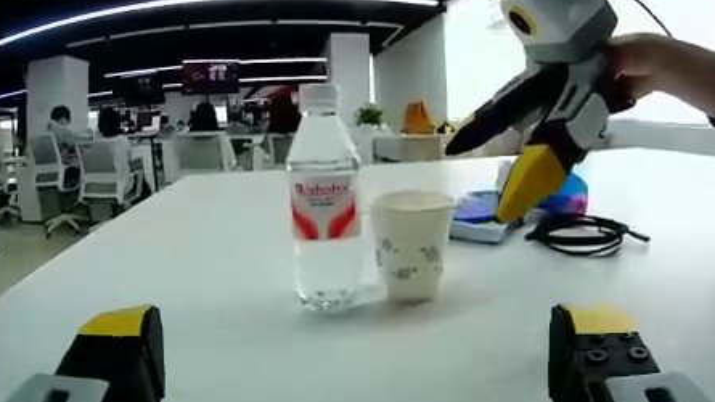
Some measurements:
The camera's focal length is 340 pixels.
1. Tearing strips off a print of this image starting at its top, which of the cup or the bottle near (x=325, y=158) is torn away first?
the bottle
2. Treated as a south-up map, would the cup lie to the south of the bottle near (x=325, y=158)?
no
